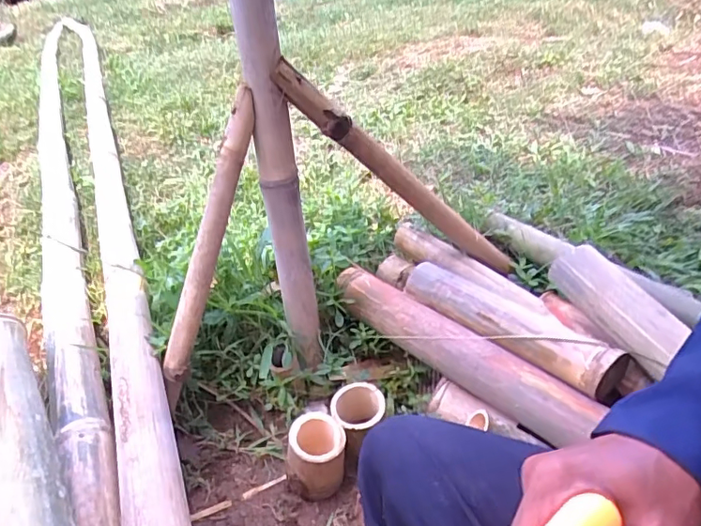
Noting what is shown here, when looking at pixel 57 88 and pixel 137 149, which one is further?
pixel 57 88

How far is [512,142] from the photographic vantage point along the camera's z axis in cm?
147.5

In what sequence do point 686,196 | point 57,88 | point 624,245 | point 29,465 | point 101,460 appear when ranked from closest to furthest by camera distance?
point 29,465
point 101,460
point 624,245
point 686,196
point 57,88

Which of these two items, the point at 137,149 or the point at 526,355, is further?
the point at 137,149

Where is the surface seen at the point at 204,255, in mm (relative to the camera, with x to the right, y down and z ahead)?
(-210, -11, 739)

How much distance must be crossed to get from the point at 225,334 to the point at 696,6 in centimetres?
245.7

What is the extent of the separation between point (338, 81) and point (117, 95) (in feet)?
3.088

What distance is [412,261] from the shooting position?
1021 mm

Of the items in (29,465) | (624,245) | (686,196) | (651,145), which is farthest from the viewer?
(651,145)

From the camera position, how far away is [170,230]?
1153mm

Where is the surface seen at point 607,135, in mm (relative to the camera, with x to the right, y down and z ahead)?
(686, -341, 1463)

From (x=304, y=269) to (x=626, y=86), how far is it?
1348 mm

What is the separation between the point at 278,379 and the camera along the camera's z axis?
84.9 centimetres

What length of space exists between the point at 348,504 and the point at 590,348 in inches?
15.61

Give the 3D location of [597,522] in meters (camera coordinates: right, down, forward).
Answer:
(0.126, 0.133, 0.279)

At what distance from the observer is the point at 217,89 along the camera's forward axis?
2077 millimetres

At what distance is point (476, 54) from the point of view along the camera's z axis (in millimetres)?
1954

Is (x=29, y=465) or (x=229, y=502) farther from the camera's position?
(x=229, y=502)

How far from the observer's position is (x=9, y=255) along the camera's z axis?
1.195m

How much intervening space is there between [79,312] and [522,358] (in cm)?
73.7

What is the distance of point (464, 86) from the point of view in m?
1.787

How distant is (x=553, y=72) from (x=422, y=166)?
2.494 feet

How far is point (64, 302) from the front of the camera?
95.4cm
